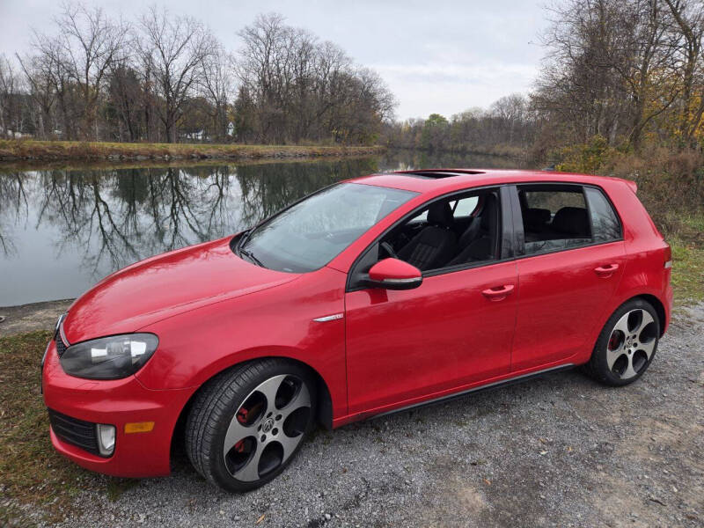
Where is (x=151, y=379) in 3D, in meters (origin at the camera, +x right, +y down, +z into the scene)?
(-0.90, 0.52, 2.01)

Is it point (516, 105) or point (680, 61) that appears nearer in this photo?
point (680, 61)

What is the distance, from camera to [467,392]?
2.85 metres

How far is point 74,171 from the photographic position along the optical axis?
80.1ft

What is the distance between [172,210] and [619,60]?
55.6 feet

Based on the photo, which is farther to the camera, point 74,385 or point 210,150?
point 210,150

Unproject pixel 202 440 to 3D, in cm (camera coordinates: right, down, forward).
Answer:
(-71, 84, 214)

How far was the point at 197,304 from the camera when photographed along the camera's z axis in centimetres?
218

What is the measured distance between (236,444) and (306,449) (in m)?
0.58

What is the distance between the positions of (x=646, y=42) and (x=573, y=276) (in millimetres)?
17146

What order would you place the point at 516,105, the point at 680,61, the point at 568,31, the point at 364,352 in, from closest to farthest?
the point at 364,352
the point at 680,61
the point at 568,31
the point at 516,105

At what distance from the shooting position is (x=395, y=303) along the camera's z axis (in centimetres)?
245

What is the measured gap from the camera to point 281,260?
271 cm

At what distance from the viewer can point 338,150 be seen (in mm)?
62875

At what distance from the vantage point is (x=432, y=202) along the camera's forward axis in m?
2.76

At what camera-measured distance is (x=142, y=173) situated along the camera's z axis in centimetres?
2527

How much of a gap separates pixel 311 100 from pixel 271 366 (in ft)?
216

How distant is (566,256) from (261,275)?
2037 mm

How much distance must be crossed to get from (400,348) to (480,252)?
2.83ft

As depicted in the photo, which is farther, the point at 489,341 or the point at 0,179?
the point at 0,179

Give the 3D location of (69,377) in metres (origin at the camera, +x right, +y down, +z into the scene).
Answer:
(-1.32, 0.53, 2.09)

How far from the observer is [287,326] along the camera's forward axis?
222 centimetres

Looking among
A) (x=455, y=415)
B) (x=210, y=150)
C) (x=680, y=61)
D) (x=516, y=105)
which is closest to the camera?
(x=455, y=415)
